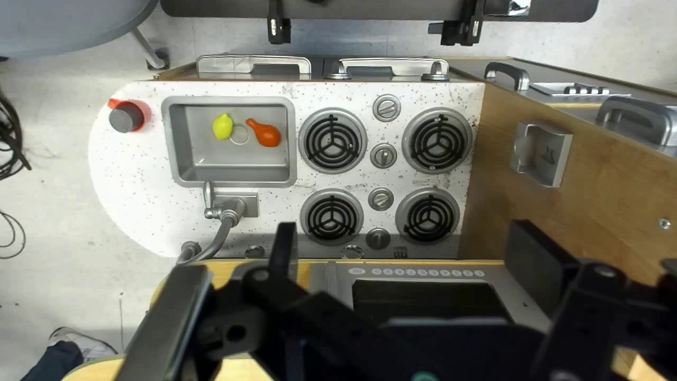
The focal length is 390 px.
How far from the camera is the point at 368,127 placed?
76.1 cm

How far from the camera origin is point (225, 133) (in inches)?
30.78

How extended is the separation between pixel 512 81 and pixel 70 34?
0.857 metres

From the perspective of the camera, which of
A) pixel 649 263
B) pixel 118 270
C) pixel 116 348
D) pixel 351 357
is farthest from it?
pixel 116 348

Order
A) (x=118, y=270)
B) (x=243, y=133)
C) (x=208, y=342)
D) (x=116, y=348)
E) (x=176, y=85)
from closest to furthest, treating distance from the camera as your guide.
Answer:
(x=208, y=342) → (x=176, y=85) → (x=243, y=133) → (x=118, y=270) → (x=116, y=348)

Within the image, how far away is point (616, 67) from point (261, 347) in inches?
60.38

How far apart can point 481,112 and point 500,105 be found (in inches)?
3.03

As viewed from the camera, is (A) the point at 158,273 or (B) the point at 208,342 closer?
(B) the point at 208,342

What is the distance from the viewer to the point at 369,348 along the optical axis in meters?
0.077

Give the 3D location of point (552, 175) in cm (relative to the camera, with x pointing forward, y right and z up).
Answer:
(49.4, 27.3, 1.9)

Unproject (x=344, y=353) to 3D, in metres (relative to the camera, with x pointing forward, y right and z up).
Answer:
(0.078, 0.001, -0.033)

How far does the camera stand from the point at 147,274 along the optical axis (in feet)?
5.092

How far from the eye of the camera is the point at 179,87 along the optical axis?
2.320 feet

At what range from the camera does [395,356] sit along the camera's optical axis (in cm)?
7.3

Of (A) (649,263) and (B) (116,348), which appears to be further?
(B) (116,348)

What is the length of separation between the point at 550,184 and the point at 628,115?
4.38 inches

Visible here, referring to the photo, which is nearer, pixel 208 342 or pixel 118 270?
pixel 208 342

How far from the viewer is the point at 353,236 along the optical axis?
0.859 m

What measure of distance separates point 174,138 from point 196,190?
0.112 metres

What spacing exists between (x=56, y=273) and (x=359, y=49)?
4.770 ft

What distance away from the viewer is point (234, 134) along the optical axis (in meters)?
0.806

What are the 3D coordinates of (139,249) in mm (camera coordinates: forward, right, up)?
(1504, -769, -228)

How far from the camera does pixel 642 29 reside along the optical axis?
120.6cm
